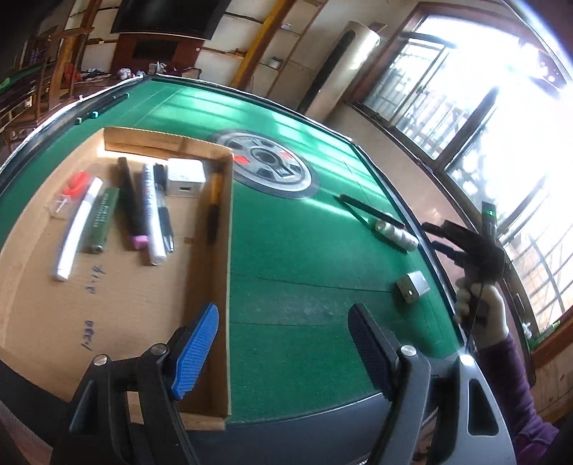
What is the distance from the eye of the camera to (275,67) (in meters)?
1.710

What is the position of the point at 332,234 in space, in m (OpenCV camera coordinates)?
(0.074, -0.019, 0.327)

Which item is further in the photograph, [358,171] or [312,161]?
[358,171]

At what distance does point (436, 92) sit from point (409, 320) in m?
1.819

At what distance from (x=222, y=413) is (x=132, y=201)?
199 mm

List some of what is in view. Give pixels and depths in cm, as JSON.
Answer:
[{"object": "white adapter", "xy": [185, 176], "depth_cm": 22.1}, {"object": "cardboard box", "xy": [218, 278], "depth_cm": 17.2}]

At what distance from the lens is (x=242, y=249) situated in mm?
232

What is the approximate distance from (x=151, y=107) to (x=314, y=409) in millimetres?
582

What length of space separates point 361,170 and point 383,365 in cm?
66.6

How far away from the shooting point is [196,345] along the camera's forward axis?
0.080m

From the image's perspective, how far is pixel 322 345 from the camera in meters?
0.200

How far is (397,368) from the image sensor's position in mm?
62

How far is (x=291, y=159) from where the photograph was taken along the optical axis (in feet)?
1.418

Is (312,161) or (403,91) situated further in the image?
(403,91)

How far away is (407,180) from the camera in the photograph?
4.038ft

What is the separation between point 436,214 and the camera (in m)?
1.035

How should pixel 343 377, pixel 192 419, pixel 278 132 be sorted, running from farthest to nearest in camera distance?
pixel 278 132 > pixel 343 377 > pixel 192 419

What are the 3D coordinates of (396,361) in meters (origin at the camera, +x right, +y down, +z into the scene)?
(0.042, 0.042, 0.065)
